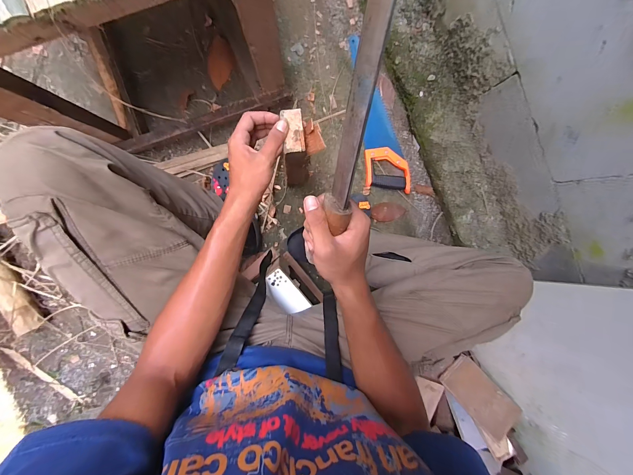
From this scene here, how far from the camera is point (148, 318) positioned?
368mm

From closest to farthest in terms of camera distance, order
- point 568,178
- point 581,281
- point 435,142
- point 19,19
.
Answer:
point 19,19
point 568,178
point 581,281
point 435,142

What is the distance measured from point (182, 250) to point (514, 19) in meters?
0.68

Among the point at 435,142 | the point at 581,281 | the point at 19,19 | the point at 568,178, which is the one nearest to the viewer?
the point at 19,19

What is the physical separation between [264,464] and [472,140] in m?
0.78

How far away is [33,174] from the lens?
0.29 metres

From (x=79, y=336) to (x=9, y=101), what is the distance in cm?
62.2

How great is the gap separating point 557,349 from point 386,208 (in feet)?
1.70

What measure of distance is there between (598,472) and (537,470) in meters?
0.20

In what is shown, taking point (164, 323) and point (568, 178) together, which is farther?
point (568, 178)

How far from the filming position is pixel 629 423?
22.01 inches

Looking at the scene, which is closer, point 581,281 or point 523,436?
point 581,281

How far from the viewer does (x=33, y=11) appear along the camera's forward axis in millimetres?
308

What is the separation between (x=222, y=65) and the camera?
2.431 feet

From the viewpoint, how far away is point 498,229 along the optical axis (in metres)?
0.73

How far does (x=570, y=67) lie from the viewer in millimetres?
441

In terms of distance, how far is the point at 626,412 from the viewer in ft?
1.83

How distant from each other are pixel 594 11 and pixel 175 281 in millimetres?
696

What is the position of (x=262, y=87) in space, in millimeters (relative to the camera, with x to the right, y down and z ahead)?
(-123, -345, 639)

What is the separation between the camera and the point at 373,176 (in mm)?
770

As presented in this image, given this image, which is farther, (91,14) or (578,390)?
(578,390)

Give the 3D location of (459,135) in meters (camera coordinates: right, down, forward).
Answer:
(0.366, -0.262, 0.712)

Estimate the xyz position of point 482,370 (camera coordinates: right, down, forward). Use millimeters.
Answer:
(478, 384, 800)
